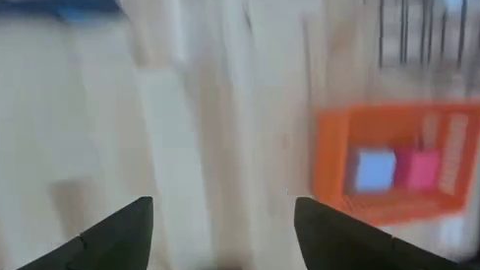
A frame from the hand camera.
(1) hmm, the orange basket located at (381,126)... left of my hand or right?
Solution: right
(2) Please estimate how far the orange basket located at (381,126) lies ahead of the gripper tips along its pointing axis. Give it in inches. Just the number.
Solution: 9
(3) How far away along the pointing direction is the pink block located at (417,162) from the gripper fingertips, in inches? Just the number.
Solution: 8
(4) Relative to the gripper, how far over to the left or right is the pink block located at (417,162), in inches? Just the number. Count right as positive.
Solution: 8
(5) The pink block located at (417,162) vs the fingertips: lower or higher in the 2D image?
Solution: higher
